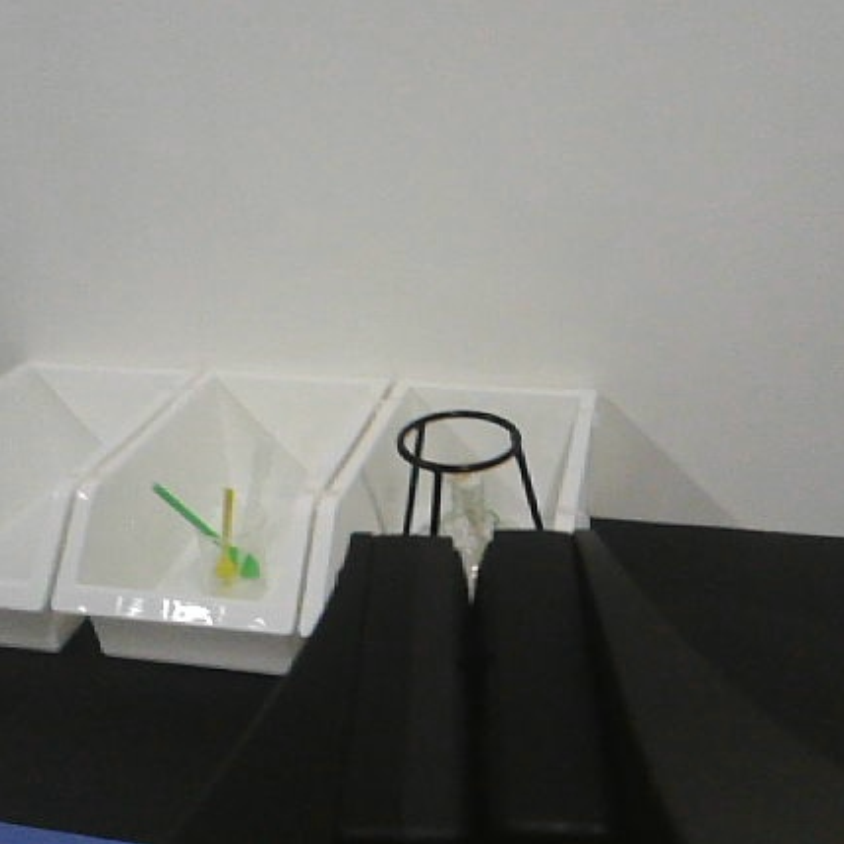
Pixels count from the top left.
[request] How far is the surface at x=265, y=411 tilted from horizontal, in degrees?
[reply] 85
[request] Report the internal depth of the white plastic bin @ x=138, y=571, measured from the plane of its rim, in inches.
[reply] 4.0
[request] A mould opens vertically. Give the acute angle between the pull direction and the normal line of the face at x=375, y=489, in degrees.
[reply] 89
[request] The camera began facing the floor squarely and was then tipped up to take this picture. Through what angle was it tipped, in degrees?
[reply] 63
